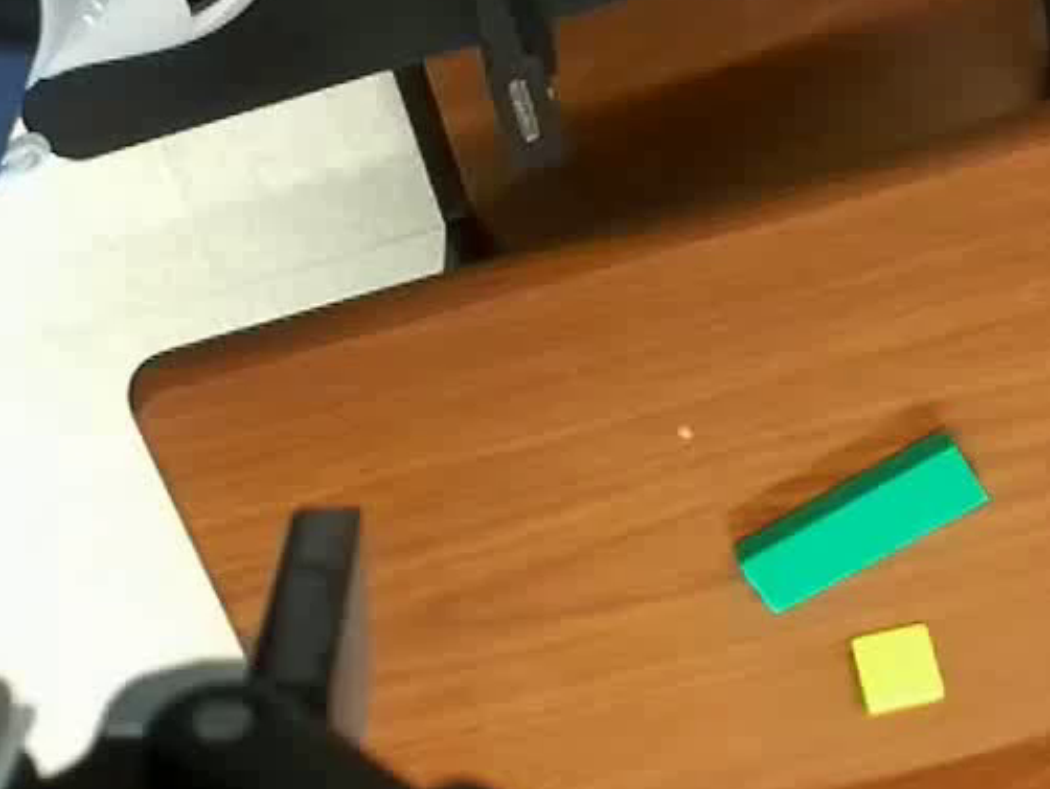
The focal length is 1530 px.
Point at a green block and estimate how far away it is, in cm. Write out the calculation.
Position in the image: (912, 492)
Edges: (750, 581), (968, 464)
Size in pixels = sqrt((968 - 750)**2 + (581 - 464)**2) = 247 px
Real size ~ 9.0 cm
Distance from the camera = focal length * real size / size in pixels = 1530 * 9.0 / 247 = 55.7 cm
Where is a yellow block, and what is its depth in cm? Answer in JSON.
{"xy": [894, 654], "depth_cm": 59.9}
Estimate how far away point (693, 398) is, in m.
0.551
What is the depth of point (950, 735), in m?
0.621
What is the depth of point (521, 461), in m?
0.562
